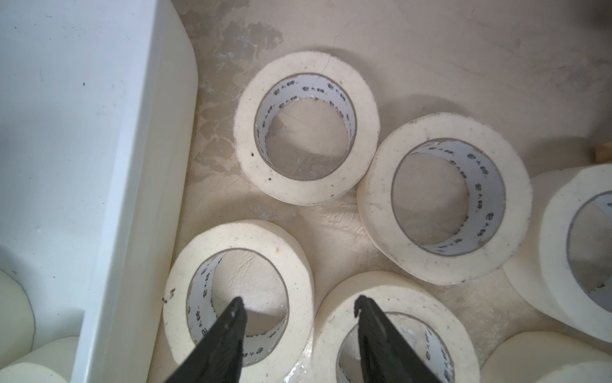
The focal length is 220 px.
* **L/R offset from the jaws to the removed roll at <447, 136>:** 10.7 centimetres to the right
* **the masking tape roll at <304, 75> separation from fingertips:** 15.6 centimetres
* **wrist frame vert delta from the gripper's centerline to the removed roll at <447, 136>:** 4.9 centimetres up
* **remaining stroke from the jaw tips to the removed roll at <447, 136>:** 9.9 centimetres
